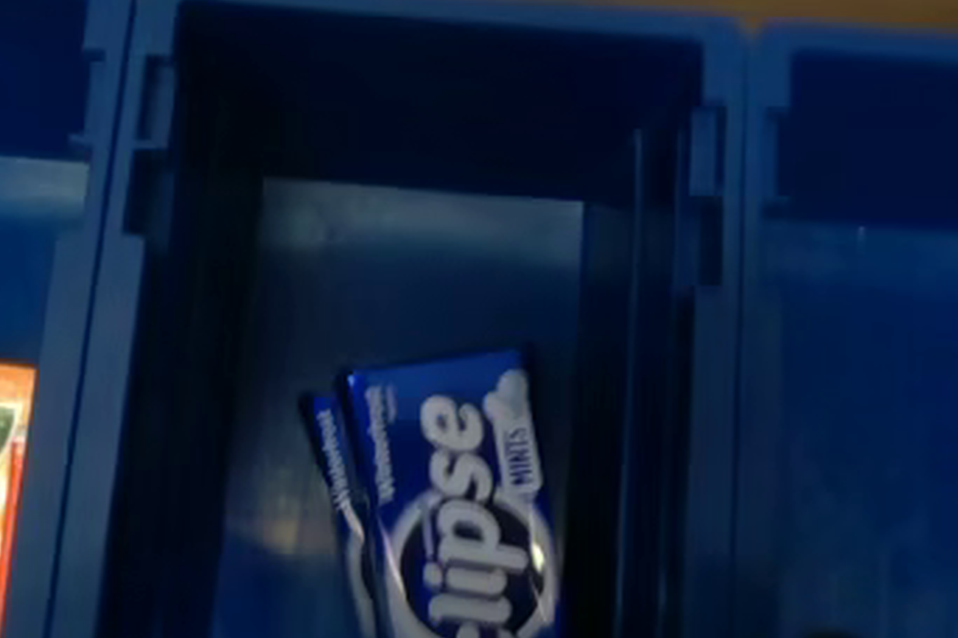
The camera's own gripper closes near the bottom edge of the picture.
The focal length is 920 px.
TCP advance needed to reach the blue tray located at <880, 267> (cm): 13.6
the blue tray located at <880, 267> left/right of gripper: right
